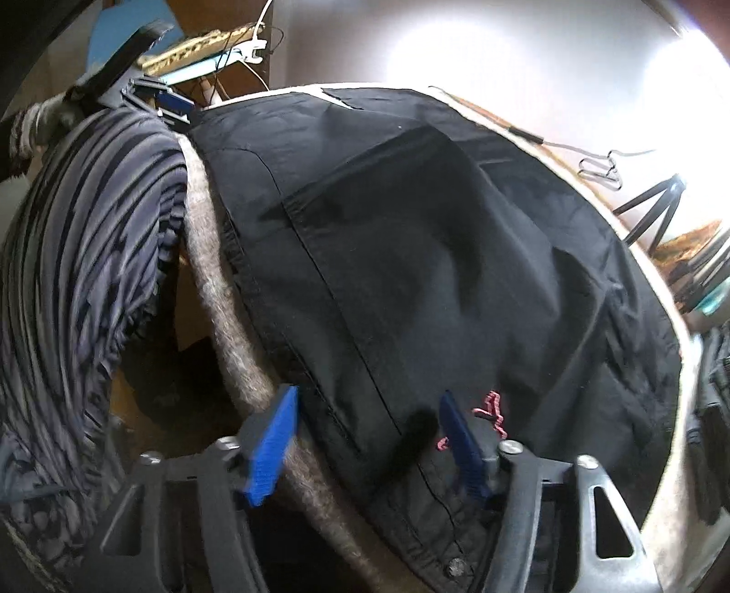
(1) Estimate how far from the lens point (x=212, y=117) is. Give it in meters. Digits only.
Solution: 0.25
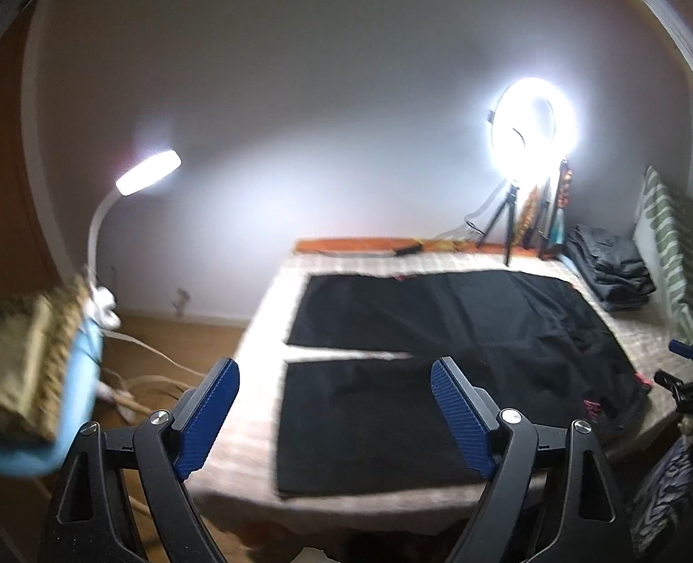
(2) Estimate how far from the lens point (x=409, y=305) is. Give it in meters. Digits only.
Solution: 0.48
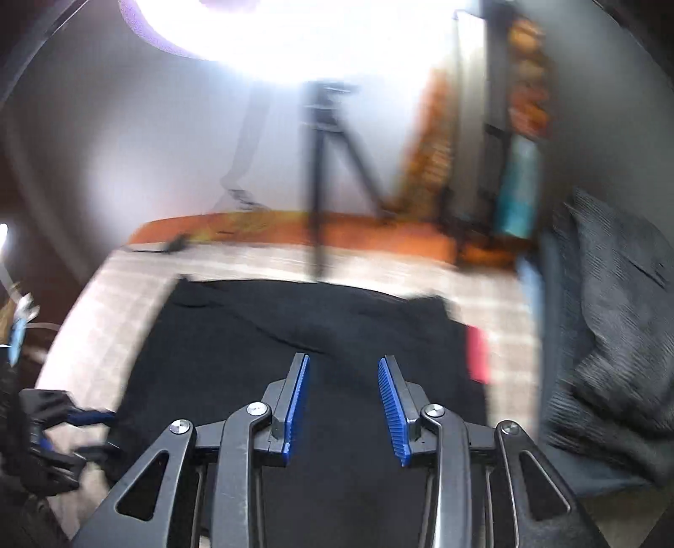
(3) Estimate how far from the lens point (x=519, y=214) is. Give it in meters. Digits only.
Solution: 0.20
